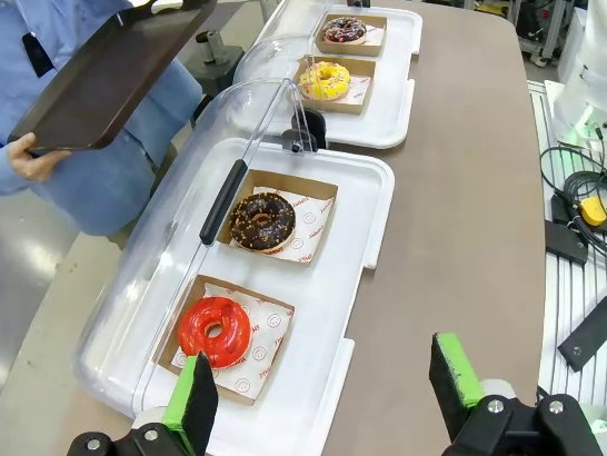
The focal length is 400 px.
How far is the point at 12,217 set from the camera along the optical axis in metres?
1.808

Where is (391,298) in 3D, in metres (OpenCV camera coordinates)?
(0.115, 0.091, 0.509)

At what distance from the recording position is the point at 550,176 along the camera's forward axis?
0.755 metres

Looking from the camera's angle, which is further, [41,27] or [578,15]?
[578,15]

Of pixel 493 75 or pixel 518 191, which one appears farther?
pixel 493 75

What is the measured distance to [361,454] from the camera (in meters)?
0.411

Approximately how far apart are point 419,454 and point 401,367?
11.0 centimetres

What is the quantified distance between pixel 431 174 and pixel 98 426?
2.005 ft

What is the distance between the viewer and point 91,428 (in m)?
0.440

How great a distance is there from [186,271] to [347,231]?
229 millimetres

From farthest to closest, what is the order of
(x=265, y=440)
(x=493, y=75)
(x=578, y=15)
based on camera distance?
(x=578, y=15)
(x=493, y=75)
(x=265, y=440)

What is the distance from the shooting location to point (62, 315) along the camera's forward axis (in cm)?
149.1

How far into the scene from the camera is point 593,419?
48.0 centimetres

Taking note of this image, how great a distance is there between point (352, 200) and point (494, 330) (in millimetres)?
270

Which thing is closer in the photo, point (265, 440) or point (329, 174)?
point (265, 440)

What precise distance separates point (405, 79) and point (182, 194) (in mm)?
451

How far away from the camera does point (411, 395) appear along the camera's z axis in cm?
44.2

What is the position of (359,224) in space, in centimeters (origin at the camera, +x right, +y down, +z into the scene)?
(7.9, -0.6, 56.2)

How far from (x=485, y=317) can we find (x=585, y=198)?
0.462m

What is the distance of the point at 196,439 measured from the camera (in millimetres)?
107

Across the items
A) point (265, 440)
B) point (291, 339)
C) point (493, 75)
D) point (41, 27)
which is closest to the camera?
point (265, 440)

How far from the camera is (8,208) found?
72.65 inches

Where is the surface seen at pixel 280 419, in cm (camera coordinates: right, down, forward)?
(-2.5, 22.3, 43.2)
